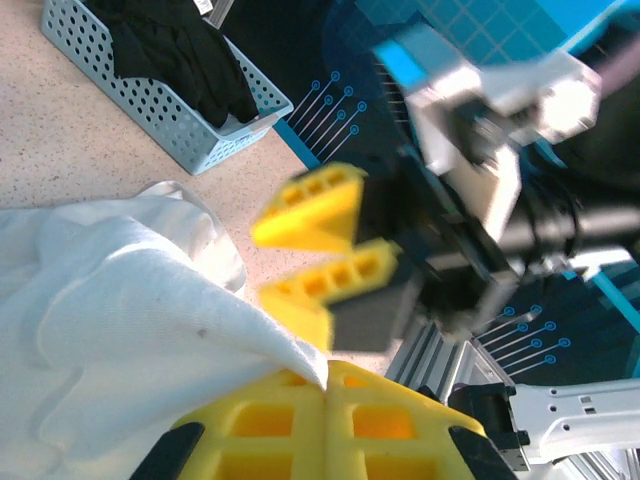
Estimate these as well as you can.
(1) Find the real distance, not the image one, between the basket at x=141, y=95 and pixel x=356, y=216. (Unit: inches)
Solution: 15.6 in
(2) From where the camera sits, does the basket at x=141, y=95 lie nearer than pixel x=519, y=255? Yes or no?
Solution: No
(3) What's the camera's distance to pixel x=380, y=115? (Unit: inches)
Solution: 26.6 in
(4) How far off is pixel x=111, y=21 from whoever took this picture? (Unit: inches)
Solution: 17.5 in
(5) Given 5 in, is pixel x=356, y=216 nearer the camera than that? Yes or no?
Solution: No
